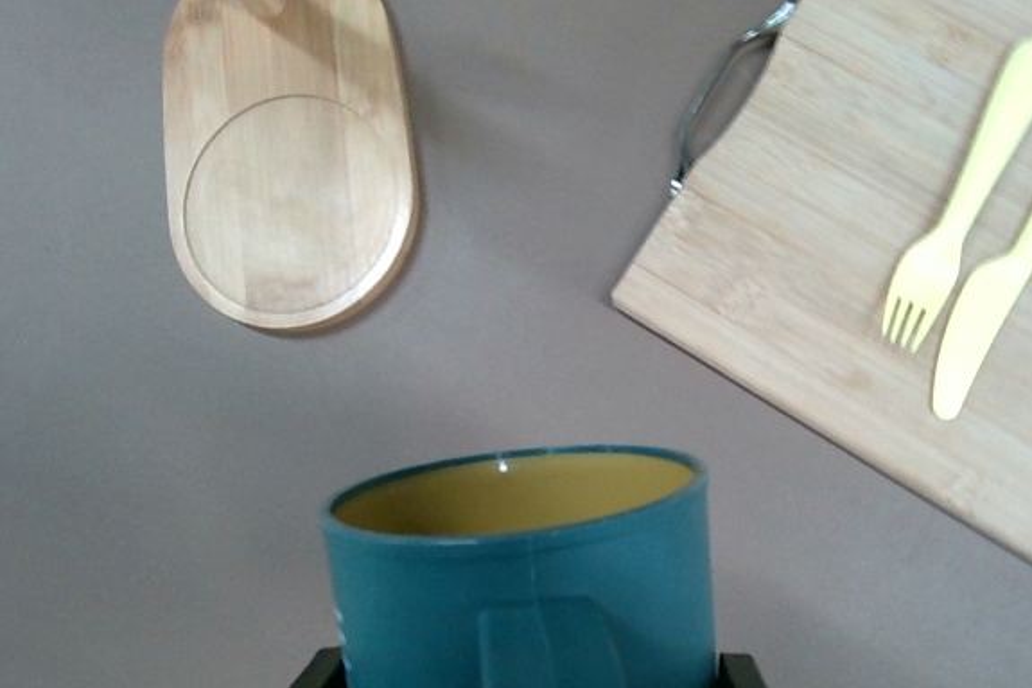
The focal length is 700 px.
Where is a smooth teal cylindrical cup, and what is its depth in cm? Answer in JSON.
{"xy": [524, 600], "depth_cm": 10.7}
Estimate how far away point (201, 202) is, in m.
0.371
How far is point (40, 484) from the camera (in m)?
0.380
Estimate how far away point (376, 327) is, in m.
0.367
